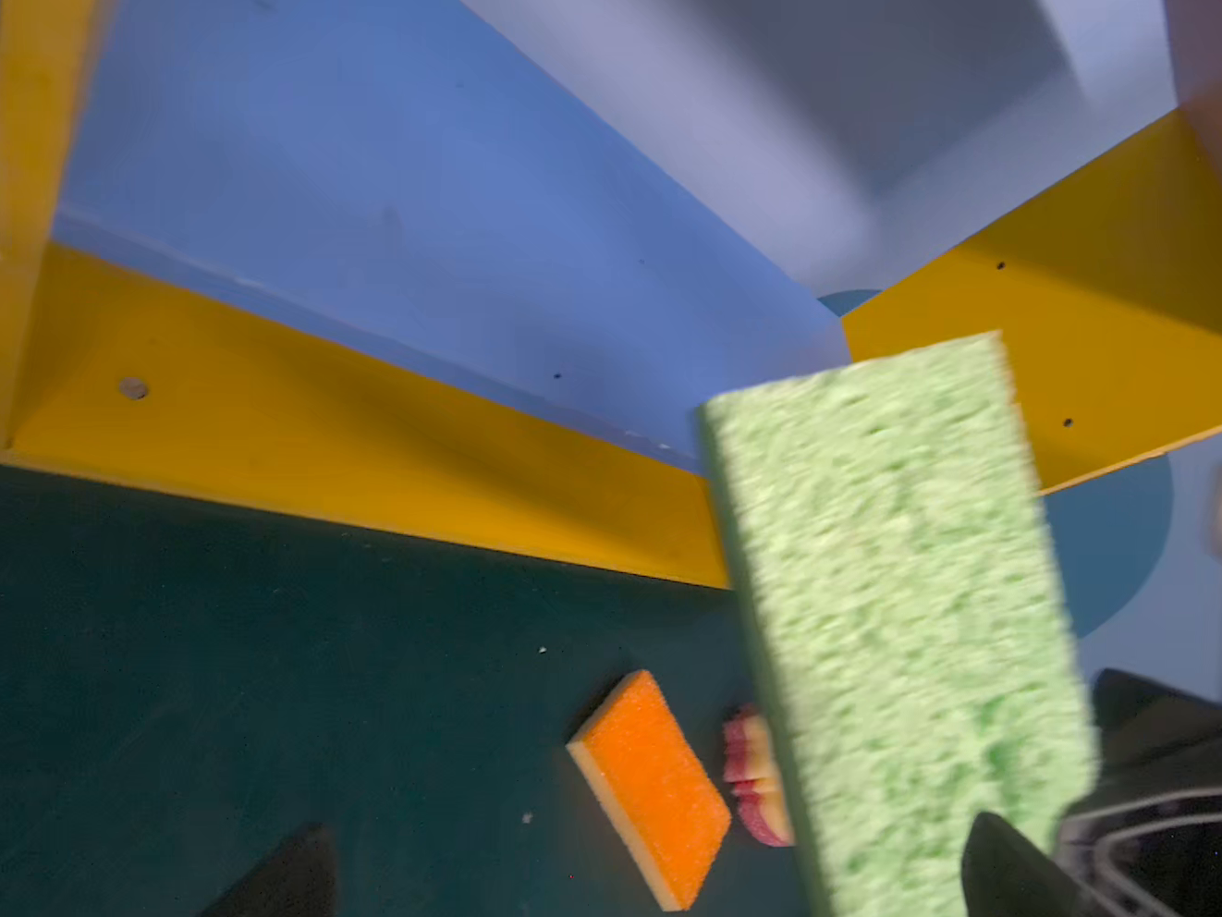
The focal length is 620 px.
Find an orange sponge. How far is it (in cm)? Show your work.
Pixel: (653, 788)
Opposite edges: (604, 702), (705, 875)
Apparent size = √((705 − 604)² + (875 − 702)²) = 200 px
Actual size ≈ 11.9 cm
Distance = focal length × actual size / apparent size = 620 × 11.9 / 200 = 36.9 cm
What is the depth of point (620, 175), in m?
0.35
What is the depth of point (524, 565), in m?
0.39
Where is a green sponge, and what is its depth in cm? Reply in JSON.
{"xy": [912, 646], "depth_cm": 13.4}
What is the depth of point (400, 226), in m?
0.22
